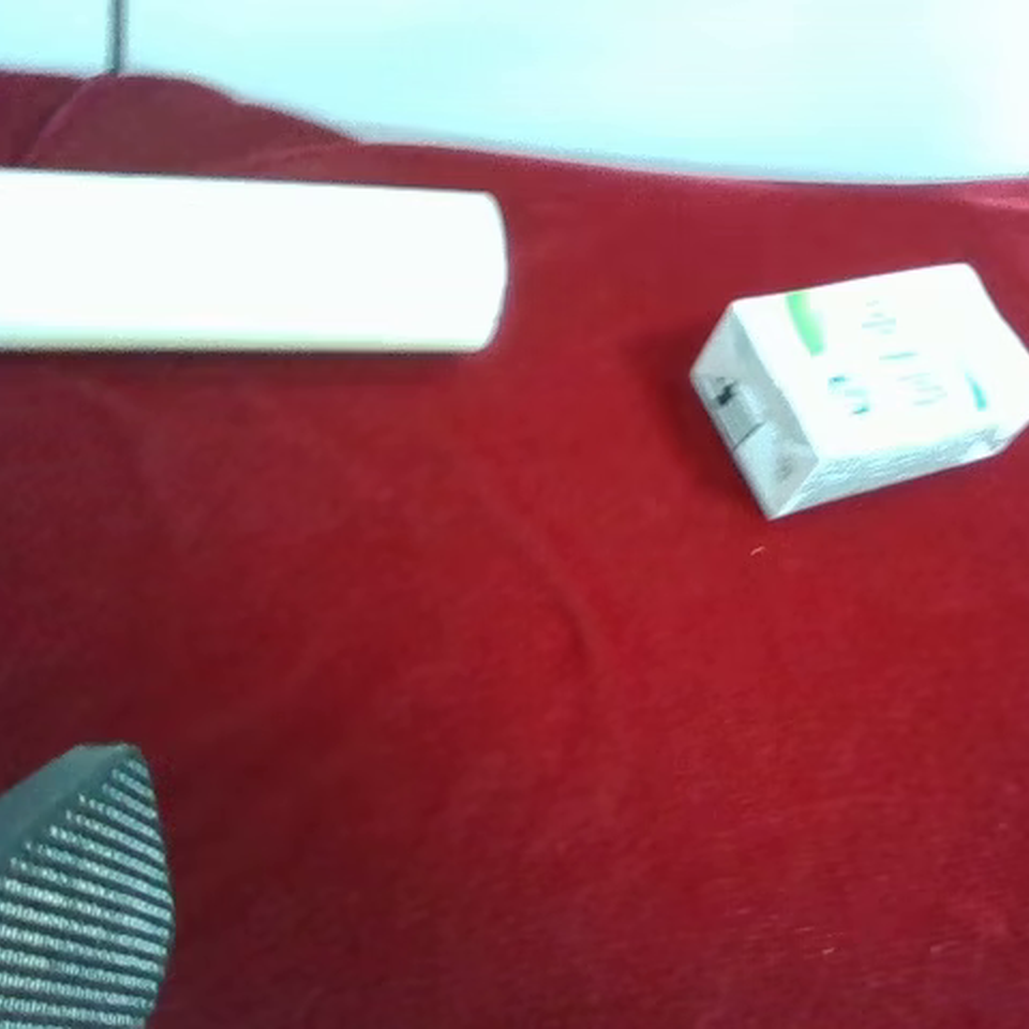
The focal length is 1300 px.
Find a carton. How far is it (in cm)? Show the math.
Position in the image: (871, 386)
Opposite edges: (714, 421), (1015, 335)
Apparent span = √((1015 − 714)² + (421 − 335)²) = 313 px
True span ≈ 11.5 cm
Depth = focal length × true span ÷ apparent span = 1300 × 11.5 ÷ 313 = 47.8 cm
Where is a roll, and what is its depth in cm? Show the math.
Position in the image: (226, 262)
Opposite edges: (238, 349), (239, 180)
Apparent span = √((239 − 238)² + (349 − 180)²) = 169 px
True span ≈ 4.9 cm
Depth = focal length × true span ÷ apparent span = 1300 × 4.9 ÷ 169 = 37.7 cm
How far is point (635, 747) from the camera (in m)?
0.379
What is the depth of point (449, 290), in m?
0.401
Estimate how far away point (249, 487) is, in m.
0.379
